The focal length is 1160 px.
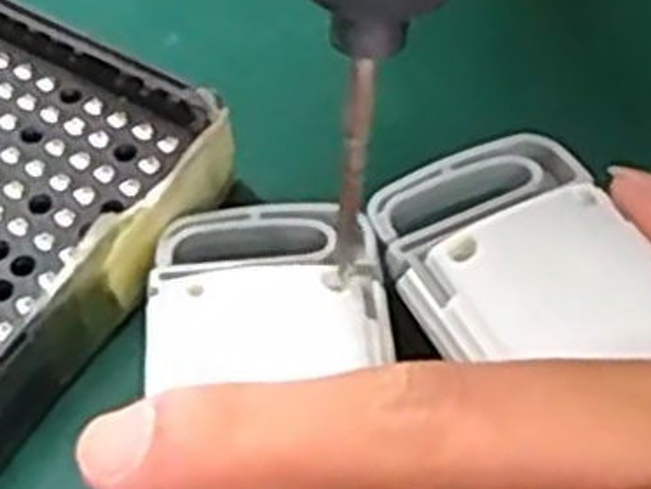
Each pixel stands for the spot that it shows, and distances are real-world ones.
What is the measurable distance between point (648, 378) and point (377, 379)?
0.034 metres

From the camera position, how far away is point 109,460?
161 millimetres

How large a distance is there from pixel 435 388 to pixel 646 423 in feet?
0.084

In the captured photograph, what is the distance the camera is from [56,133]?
22.0 centimetres

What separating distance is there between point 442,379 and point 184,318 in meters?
0.049

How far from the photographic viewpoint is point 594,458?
0.146 metres

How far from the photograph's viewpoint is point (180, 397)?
0.534ft

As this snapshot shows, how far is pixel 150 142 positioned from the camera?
219 mm

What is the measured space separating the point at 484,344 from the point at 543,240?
2.0cm

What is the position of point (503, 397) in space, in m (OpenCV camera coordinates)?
(0.022, 0.019, 0.152)

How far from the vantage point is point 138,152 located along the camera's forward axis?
0.217 m

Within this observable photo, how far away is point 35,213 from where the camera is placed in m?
0.209

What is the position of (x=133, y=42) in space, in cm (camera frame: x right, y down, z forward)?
(-4.3, -4.5, 25.1)

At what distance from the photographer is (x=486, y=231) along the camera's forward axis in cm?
19.3

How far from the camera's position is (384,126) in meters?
0.239

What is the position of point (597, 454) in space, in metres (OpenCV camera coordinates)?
(0.032, 0.025, 0.146)

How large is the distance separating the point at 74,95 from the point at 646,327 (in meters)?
0.115
